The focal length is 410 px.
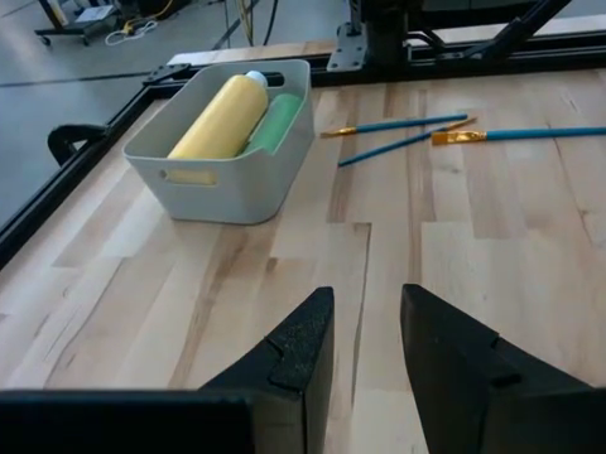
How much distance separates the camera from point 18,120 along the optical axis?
3.054m

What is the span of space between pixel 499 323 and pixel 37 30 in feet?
18.230

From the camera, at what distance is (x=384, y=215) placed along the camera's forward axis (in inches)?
14.74

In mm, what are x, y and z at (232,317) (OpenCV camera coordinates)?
(-54, 71, 325)

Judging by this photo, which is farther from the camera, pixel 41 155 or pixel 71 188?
pixel 41 155

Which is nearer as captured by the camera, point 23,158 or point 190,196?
point 190,196

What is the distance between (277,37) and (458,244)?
3.250 meters

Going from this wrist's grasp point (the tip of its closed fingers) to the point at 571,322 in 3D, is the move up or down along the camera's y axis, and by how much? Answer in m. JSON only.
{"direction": "down", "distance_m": 0.045}

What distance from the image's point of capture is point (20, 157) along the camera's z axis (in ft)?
8.565

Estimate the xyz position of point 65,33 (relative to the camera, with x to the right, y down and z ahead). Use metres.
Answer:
(-2.327, -1.901, 4.151)

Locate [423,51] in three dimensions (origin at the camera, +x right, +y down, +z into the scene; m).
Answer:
(0.173, -0.252, 0.574)

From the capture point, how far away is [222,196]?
0.373 metres

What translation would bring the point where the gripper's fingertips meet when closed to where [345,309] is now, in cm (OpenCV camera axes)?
(1.5, 4.3, 20.1)

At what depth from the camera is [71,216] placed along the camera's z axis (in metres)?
0.467

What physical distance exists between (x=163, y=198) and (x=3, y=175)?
2628 mm

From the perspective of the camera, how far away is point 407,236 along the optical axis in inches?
13.81

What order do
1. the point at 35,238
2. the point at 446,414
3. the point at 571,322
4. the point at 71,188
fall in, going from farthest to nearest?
the point at 71,188 → the point at 35,238 → the point at 571,322 → the point at 446,414

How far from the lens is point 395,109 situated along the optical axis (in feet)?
1.668

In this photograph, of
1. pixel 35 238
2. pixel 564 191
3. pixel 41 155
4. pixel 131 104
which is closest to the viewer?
pixel 564 191

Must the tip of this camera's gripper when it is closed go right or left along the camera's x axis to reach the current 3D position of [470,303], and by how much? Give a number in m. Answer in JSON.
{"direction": "right", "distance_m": 0.105}

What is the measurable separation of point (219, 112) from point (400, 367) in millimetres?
286

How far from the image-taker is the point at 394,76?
0.560m

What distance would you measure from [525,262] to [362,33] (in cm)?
48.9

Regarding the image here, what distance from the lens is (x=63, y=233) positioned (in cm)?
44.4

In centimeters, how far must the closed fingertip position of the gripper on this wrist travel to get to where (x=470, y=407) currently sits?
4.7

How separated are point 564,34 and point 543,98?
0.146 metres

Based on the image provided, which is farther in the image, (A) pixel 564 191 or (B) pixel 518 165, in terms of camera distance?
(B) pixel 518 165
